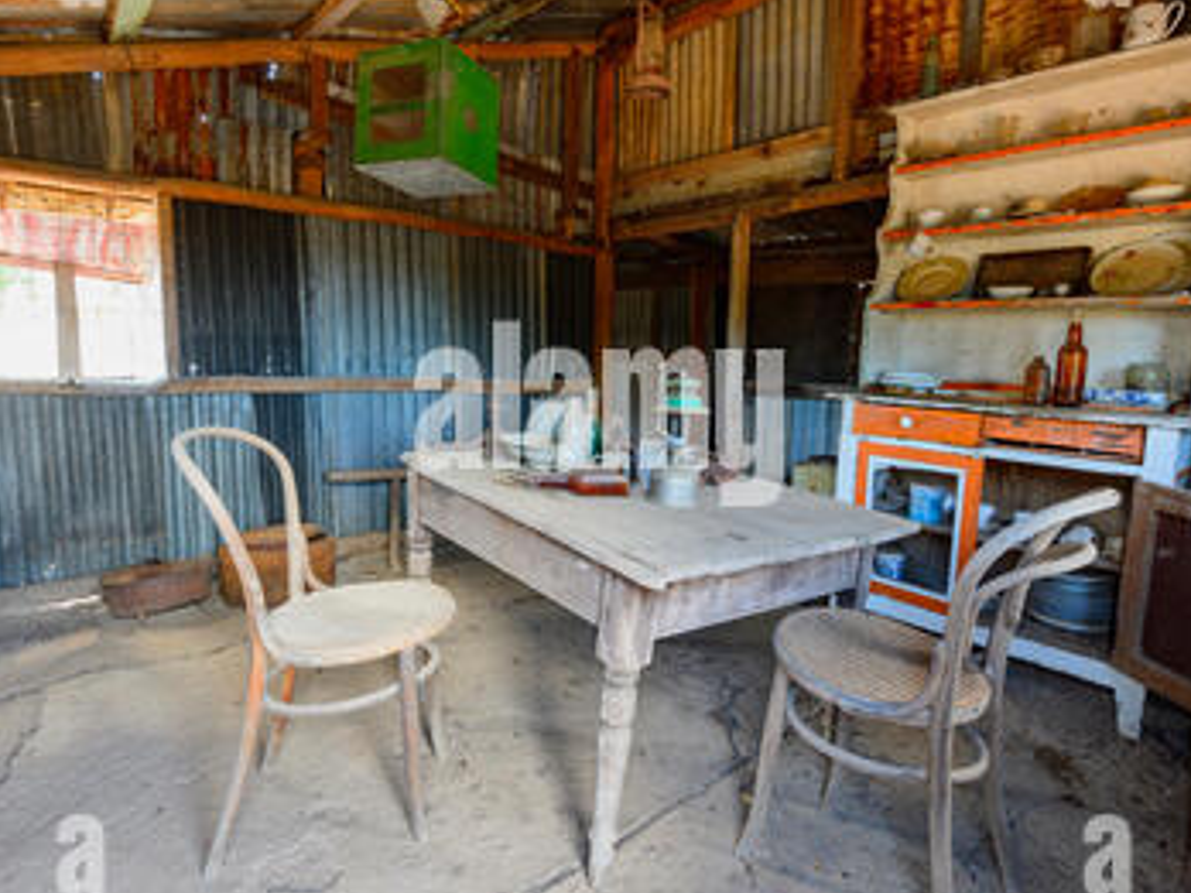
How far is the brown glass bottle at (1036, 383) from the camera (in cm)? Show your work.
Endpoints: (1036, 355), (1036, 405)
True span ≈ 24.6 cm
Span in pixels = 405 - 355 = 50 px
Focal length ≈ 690 px
Depth = focal length · true span / span in pixels = 690 · 24.6 / 50 = 339.5 cm
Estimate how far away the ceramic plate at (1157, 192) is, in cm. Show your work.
Endpoints: (1128, 194), (1187, 189)
True span ≈ 26.6 cm
Span in pixels = √((1187 - 1128)² + (194 - 189)²) = 59 px
Depth = focal length · true span / span in pixels = 690 · 26.6 / 59 = 311.1 cm
